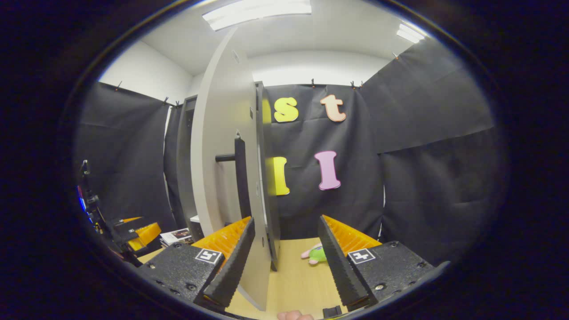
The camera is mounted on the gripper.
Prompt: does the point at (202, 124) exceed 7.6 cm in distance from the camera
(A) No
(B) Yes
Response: (B)

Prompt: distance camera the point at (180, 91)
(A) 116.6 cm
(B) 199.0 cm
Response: (A)

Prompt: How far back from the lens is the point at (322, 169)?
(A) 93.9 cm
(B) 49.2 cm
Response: (A)

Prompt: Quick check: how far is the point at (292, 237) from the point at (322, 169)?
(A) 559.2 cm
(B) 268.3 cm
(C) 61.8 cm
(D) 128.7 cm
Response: (C)

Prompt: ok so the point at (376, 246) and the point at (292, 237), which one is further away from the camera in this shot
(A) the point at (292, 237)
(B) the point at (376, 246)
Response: (A)

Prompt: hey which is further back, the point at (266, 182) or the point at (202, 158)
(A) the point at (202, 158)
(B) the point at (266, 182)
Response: (B)

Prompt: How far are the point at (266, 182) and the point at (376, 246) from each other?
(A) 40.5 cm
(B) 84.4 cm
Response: (A)

